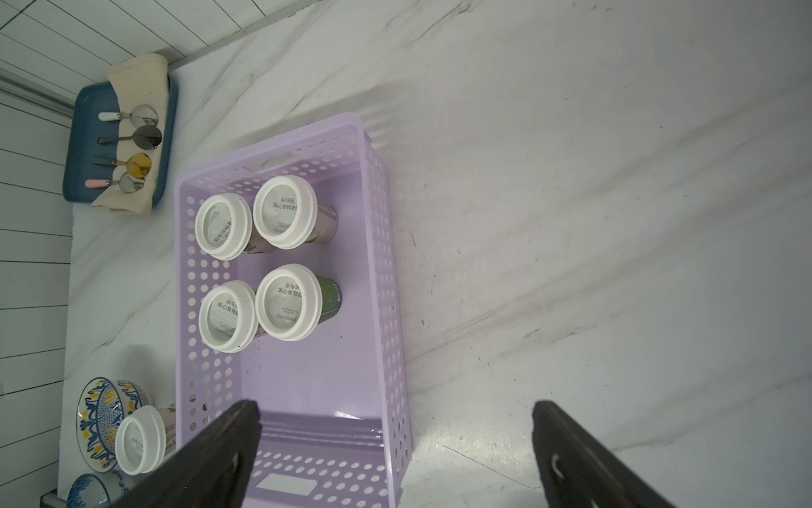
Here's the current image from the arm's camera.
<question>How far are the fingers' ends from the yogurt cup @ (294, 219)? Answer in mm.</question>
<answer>236 mm</answer>
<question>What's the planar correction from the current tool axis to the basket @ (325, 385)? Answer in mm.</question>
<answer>left: 85 mm / down: 196 mm</answer>
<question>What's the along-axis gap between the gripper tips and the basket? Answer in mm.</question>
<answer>176 mm</answer>
